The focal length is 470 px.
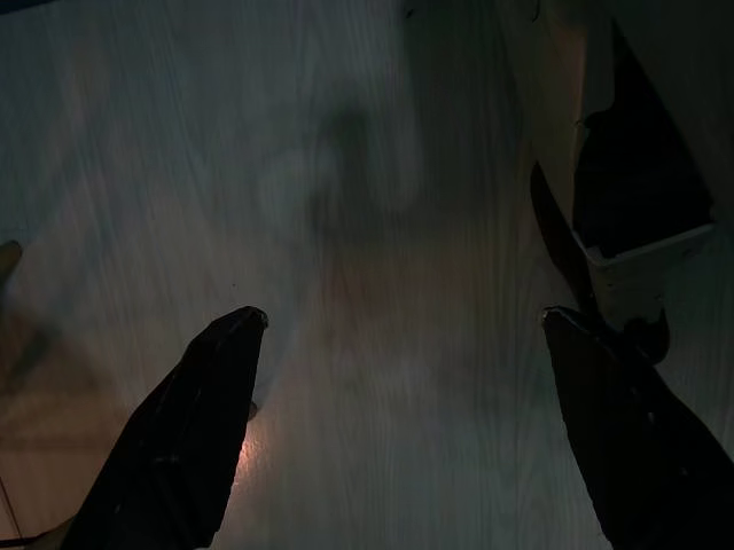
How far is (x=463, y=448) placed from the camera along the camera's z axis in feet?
1.496

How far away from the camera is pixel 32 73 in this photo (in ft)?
1.497

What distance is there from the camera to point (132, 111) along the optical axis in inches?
17.59

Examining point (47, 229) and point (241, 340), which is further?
point (47, 229)

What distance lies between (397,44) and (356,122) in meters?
0.070

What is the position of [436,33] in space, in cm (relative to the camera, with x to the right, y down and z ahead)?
(5.2, -19.1, 37.0)

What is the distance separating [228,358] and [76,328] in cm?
55.0

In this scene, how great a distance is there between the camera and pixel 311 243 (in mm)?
441

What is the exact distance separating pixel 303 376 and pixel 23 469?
17.51 inches

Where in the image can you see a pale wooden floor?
(345, 229)

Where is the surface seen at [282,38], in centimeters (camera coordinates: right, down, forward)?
(-7.5, -20.1, 39.8)

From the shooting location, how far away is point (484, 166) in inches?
15.30

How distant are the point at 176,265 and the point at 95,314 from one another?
0.129m

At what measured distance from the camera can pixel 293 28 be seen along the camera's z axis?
394 millimetres

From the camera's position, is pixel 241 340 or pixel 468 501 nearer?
pixel 241 340

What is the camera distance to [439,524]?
485 millimetres

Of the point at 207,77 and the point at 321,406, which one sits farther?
the point at 321,406

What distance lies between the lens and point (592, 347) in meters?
0.087
